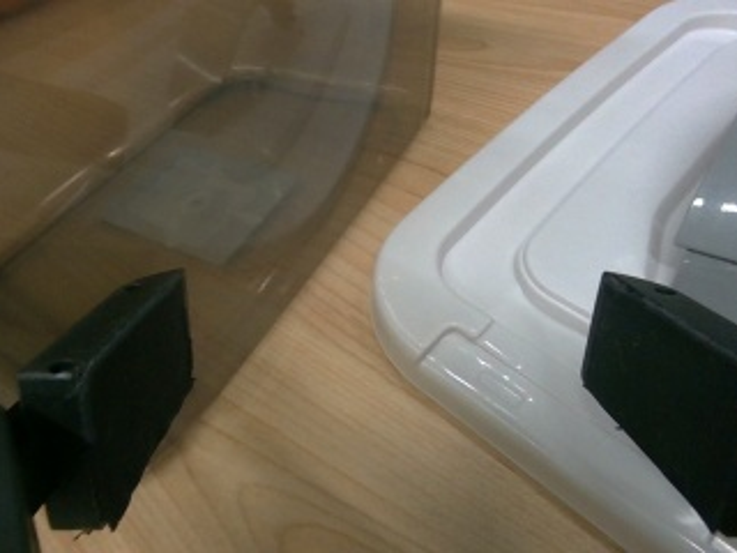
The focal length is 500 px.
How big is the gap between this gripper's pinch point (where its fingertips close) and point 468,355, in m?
0.03

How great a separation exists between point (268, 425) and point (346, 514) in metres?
0.03

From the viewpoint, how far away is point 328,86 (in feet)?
0.80

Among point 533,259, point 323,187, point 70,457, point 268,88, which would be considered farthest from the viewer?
point 268,88

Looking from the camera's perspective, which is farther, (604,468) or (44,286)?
(44,286)

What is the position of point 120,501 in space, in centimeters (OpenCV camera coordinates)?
(-3.5, 3.1, 6.7)

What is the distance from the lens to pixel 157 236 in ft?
0.61

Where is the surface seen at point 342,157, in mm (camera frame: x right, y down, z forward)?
(-11, -49, 206)

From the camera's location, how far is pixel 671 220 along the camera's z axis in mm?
164

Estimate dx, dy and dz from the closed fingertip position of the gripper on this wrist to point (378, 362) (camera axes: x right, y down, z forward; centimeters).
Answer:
(0.1, 1.8, 3.1)

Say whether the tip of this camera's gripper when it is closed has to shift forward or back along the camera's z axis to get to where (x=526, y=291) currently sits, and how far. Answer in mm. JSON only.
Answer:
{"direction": "forward", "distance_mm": 38}

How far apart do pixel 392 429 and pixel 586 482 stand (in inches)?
1.80

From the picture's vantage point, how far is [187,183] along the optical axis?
20.7 centimetres

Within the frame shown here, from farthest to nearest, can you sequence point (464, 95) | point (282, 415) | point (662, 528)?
point (464, 95) → point (282, 415) → point (662, 528)

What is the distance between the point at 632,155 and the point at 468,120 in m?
0.06

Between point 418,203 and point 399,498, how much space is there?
4.05 inches

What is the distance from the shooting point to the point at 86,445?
6.1 centimetres

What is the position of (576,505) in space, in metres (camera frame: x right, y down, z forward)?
(0.047, 0.051, 0.115)

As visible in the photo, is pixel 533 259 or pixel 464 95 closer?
pixel 533 259

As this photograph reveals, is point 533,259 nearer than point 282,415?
No

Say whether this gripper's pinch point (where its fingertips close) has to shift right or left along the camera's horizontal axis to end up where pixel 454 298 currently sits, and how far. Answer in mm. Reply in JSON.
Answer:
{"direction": "right", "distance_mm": 22}

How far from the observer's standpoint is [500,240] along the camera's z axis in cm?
16.3

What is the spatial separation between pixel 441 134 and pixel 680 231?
0.336 feet

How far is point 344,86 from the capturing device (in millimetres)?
242

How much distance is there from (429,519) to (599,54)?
202 millimetres

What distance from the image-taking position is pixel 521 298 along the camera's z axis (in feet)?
0.49

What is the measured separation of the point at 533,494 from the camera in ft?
0.39
